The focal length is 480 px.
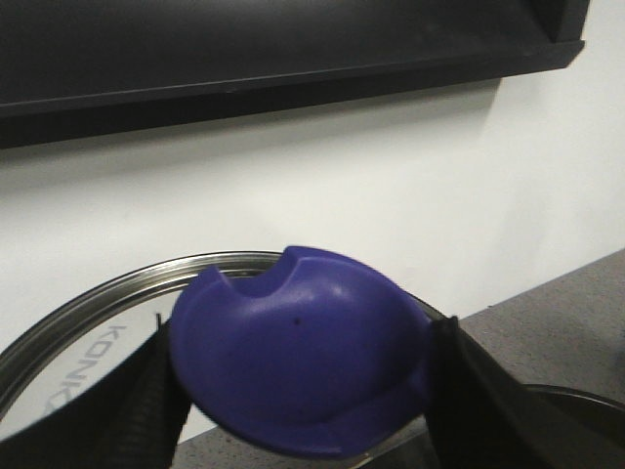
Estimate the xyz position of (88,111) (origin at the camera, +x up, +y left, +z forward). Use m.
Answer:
(0.051, 0.112, 0.242)

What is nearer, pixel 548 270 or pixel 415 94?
pixel 415 94

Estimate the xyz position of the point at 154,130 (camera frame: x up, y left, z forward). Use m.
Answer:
(0.058, 0.108, 0.329)

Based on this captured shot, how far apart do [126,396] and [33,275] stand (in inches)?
11.36

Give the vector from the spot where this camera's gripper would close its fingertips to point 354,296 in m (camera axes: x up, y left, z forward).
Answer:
(0.012, -0.011, 0.005)

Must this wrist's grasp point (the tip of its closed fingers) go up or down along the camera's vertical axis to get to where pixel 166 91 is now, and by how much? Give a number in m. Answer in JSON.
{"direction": "up", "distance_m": 0.099}

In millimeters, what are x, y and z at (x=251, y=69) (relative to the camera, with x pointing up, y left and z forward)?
(85, 36, 283)

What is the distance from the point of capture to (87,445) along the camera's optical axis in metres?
0.064

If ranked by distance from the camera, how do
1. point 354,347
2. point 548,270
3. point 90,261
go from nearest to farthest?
point 354,347, point 90,261, point 548,270

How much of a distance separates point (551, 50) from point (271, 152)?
24.3cm

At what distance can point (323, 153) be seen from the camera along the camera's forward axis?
1.333 ft

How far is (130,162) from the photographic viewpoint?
0.328 meters

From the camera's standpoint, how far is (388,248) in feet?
1.588

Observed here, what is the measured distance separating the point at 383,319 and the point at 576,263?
26.47 inches

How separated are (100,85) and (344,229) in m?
0.255

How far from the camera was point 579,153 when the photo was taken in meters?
0.589

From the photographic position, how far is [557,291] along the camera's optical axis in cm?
63.5

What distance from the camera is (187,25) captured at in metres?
0.270

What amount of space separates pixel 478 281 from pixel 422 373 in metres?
0.514

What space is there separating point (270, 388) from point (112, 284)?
92 millimetres

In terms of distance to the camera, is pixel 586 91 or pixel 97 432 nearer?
pixel 97 432

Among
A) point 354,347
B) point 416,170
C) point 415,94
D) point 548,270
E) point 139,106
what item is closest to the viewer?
point 354,347

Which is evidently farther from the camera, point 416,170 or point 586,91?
point 586,91

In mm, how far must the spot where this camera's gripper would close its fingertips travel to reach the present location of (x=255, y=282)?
23

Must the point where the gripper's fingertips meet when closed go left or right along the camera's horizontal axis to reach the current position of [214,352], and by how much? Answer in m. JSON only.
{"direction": "left", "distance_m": 0.021}

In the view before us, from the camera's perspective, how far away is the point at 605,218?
0.679m

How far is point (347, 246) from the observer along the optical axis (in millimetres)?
454
